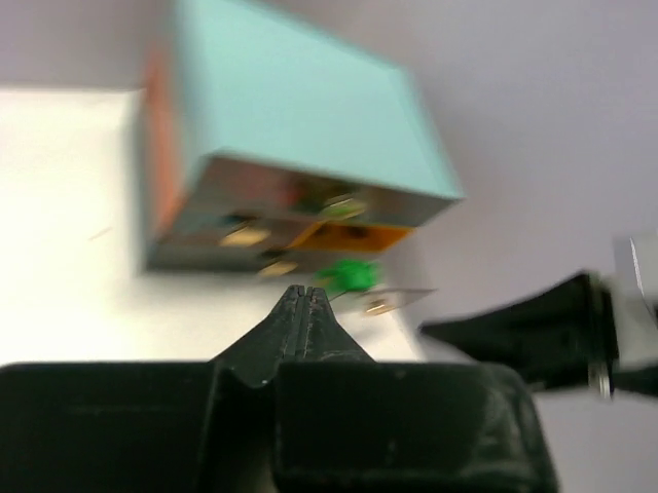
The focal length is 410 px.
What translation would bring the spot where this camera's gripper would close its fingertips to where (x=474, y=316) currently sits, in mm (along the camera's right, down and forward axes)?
(123, 34, 160)

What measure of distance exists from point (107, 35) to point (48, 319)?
1.155 ft

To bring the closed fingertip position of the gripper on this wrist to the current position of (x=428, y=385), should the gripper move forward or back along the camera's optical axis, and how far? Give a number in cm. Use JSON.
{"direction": "back", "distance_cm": 11.7}

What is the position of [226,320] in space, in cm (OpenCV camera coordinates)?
(-11.9, 8.9, 51.0)

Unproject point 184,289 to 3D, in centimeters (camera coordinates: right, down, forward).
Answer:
(-16.9, 4.8, 49.8)

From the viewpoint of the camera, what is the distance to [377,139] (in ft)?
1.535

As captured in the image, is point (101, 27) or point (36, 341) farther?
point (101, 27)

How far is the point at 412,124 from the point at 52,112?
46.1cm

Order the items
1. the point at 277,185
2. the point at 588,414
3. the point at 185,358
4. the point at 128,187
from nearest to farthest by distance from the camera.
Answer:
1. the point at 277,185
2. the point at 185,358
3. the point at 128,187
4. the point at 588,414

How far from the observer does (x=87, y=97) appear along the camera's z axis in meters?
0.543

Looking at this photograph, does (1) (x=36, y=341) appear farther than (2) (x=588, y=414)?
No

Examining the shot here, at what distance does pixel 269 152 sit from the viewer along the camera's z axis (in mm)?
348

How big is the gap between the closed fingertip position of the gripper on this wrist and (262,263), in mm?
397

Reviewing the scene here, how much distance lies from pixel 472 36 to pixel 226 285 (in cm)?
48.7

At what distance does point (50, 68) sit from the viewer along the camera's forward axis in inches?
19.58

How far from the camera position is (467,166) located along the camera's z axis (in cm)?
61.4

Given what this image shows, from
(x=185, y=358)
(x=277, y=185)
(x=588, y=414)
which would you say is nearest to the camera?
(x=277, y=185)

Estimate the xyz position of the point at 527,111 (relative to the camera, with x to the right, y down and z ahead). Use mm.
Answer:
(280, -188, 542)

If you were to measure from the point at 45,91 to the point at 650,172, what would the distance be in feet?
2.453

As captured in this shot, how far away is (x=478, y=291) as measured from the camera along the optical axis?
64.5 cm

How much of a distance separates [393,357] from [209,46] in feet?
1.646

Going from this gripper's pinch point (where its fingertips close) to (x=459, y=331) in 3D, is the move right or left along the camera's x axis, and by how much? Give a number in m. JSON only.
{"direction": "right", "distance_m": 0.111}

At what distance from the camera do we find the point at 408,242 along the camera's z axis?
71.2 cm

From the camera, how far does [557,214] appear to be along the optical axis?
1.787 ft

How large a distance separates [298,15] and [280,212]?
394 millimetres

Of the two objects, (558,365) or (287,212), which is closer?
(558,365)

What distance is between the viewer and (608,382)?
0.808 feet
